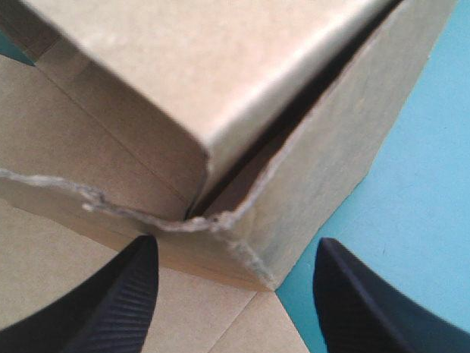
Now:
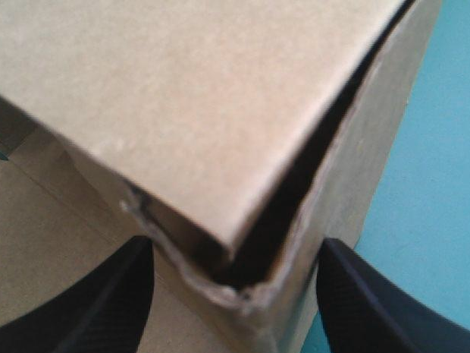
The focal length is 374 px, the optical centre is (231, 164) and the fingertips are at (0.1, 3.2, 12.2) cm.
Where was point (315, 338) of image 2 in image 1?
[311, 256]
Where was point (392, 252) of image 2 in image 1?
[395, 190]
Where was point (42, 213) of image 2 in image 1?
[67, 120]
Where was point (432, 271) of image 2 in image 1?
[431, 212]
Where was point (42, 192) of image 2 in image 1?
[67, 101]
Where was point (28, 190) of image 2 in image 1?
[54, 98]
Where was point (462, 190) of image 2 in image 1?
out of view
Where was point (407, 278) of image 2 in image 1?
[404, 216]
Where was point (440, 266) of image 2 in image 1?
[438, 208]
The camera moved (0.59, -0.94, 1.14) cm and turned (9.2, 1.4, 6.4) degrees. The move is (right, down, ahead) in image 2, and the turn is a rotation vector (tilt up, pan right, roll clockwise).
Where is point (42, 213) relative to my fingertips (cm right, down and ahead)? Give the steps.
In image 1: (67, 120)
Lens distortion: small
Corrected for the turn = (67, 120) rotated by (-9.2, -1.4, -6.4) degrees = (56, 199)
Disparity in x = 56 - 42 = 14 px
Pixels from centre = 56 - 231 = -175 px
Depth = (focal length * move right - pixels from centre * move ahead) / disparity = (374 * 0.59 - (-175) * 1.14) / 14 = (220.66 - (-199.5)) / 14 = 420.16 / 14 = 30.0 cm
Right of the camera = (x - centre x) * depth / focal length = (42 - 231) * 30.0 / 374 = -15.2 cm
Down from the camera = (y - centre y) * depth / focal length = (213 - 164) * 30.0 / 374 = 3.9 cm
From the fingertips = (right, down, depth) - fingertips = (-15.2, 3.9, 30.0) - (0.1, 3.2, 12.2) = (-15.3, 0.7, 17.8) cm
Between the fingers? no
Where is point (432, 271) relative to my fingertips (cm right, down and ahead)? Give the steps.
In image 1: (431, 212)
Lens distortion: small
Corrected for the turn = (431, 212) rotated by (-9.2, -1.4, -6.4) degrees = (433, 251)
Disparity in y = 251 - 271 = -20 px
Pixels from centre = 251 - 164 = 87 px
Depth = (focal length * move down - pixels from centre * move ahead) / disparity = (374 * (-0.94) - 87 * 1.14) / (-20) = (-351.56 - 99.18) / (-20) = -450.74 / (-20) = 22.5 cm
Right of the camera ~ 11.9 cm
Down from the camera ~ 6.4 cm
From the fingertips = (right, down, depth) - fingertips = (11.9, 6.4, 22.5) - (0.1, 3.2, 12.2) = (11.8, 3.2, 10.3) cm
Between the fingers? no
